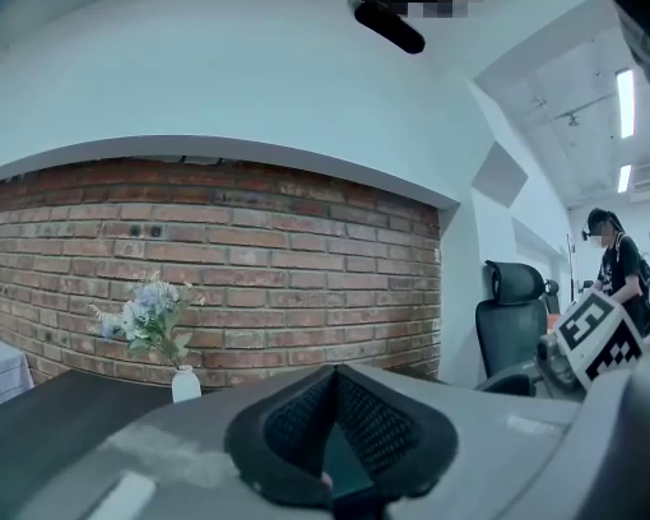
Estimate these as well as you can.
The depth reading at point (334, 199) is 63.7 cm.
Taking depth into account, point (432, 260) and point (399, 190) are 33.8 cm apart.
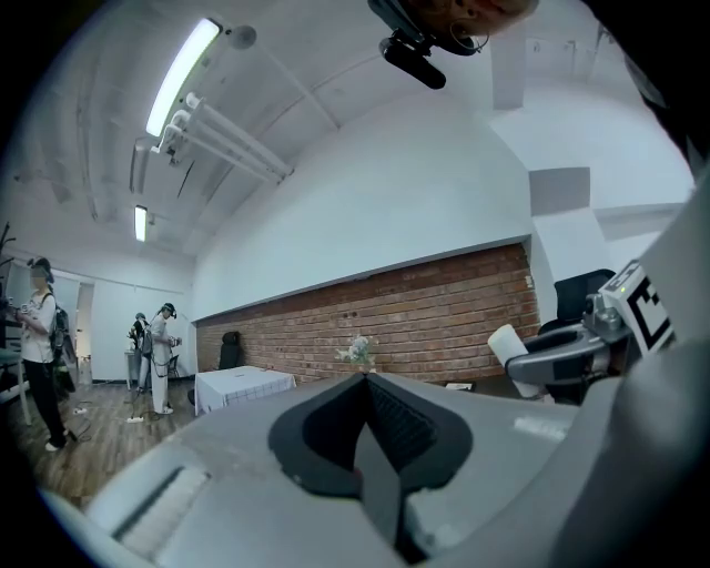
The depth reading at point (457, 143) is 75.9 cm.
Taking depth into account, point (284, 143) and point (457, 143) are 176.8 cm apart.
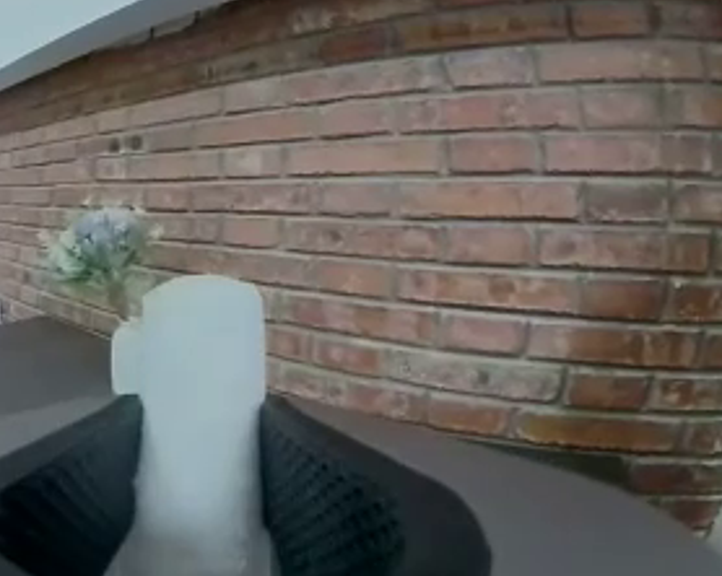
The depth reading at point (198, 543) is 8.9 cm.
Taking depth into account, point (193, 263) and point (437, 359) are 42.8 cm apart.
